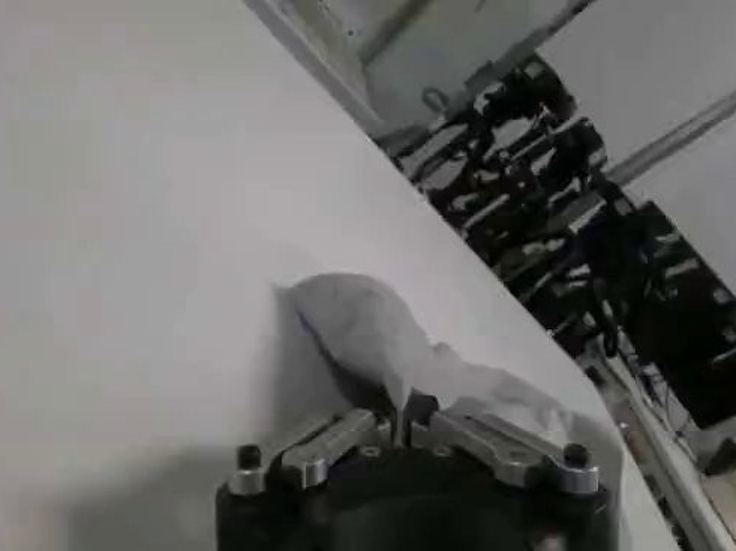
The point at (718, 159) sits 190.9 centimetres from the camera.
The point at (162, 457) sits 14.8 centimetres from the camera.
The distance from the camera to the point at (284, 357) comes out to 22.3 centimetres.
